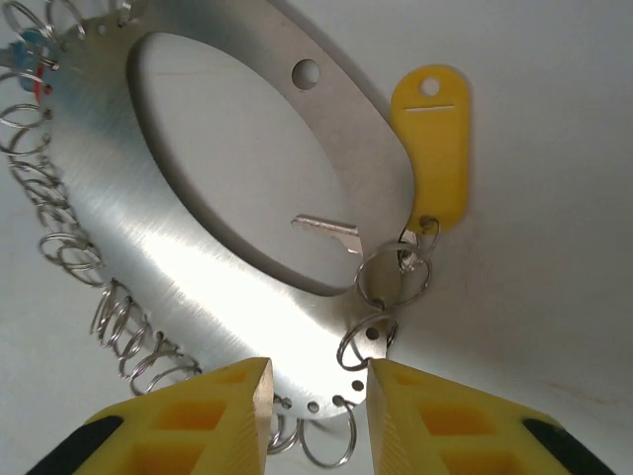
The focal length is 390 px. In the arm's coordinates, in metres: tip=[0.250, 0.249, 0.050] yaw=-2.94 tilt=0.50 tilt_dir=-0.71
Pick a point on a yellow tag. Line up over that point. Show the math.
Yellow tag: at (432, 148)
Where the gripper would land: (353, 331)
Offset right in the image ≈ 0.023 m
Offset up in the image ≈ 0.059 m
Image right, in the arm's axes = (cos(yaw), sin(yaw)) = (cos(-2.94), sin(-2.94)) = (-0.980, -0.200)
Image up, in the arm's axes = (-sin(yaw), cos(yaw)) = (0.200, -0.980)
Move = offset right × image right + offset up × image up = 0.023 × (-0.980, -0.200) + 0.059 × (0.200, -0.980) = (-0.011, -0.062) m
Target = tip + move = (0.250, 0.249) + (-0.011, -0.062) = (0.239, 0.187) m
Length of the move = √((-0.011)² + (-0.062)²) = 0.063 m
Lined up before moving (within 0.02 m)? 0.063 ≥ 0.02, so no
